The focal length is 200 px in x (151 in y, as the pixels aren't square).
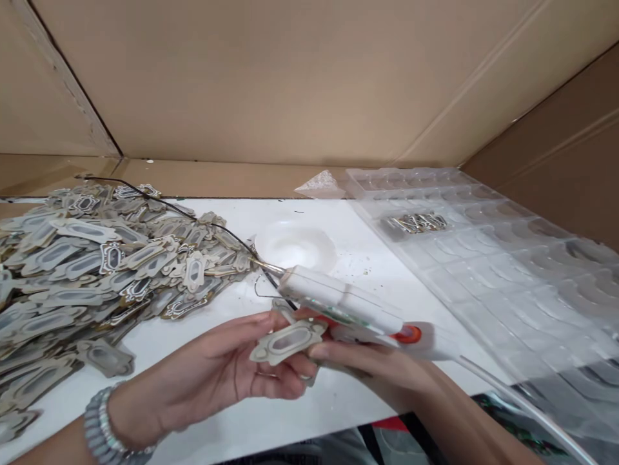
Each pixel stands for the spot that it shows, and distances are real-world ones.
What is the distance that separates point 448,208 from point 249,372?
0.569 m

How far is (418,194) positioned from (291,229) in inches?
12.86

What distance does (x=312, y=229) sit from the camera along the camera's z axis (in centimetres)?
36.8

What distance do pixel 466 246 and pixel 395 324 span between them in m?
0.373

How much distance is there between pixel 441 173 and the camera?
1.992 ft

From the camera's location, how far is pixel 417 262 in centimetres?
39.0

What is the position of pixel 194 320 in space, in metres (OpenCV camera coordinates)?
(-0.135, 0.138, 0.221)

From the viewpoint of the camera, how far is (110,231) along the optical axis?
18.7 centimetres

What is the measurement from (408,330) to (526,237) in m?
0.489

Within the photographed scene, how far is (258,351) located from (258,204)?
322 mm

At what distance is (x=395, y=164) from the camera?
62.5 centimetres

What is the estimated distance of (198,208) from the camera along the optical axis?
341mm

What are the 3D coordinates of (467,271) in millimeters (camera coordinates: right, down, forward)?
(235, 79, 363)

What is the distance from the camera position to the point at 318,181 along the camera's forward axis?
0.463 m

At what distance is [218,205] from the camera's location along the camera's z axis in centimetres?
36.0

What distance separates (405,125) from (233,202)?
1.539 ft

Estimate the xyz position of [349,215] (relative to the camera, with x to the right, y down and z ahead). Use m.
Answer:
(0.078, -0.048, 0.439)

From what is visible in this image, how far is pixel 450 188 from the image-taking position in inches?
21.41
